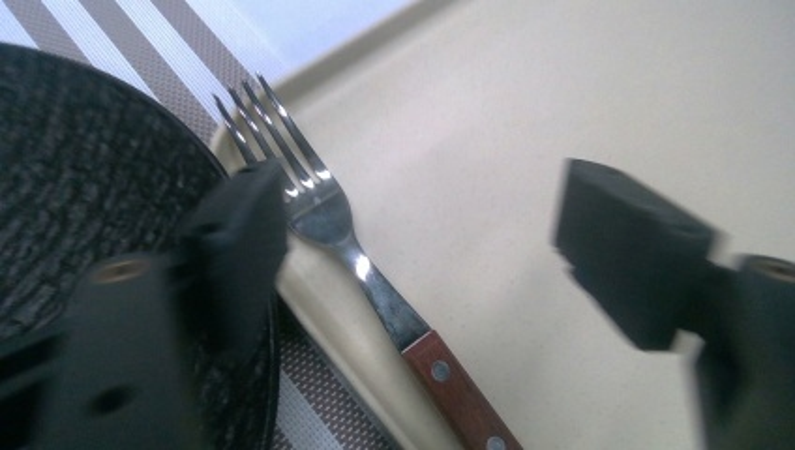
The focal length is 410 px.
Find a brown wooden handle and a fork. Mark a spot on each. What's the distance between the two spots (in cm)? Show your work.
Brown wooden handle: pixel (480, 430), depth ≈ 12.2 cm
Fork: pixel (315, 201), depth ≈ 14.7 cm
Difference across the image ≈ 8.9 cm
Depth difference = 14.7 - 12.2 = 2.5 cm
Straight-line distance = √(difference across the image² + depth difference²) = √(8.9² + 2.5²) = 9.2 cm
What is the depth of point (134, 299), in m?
0.063
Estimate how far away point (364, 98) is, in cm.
16.6
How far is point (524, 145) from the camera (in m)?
0.167
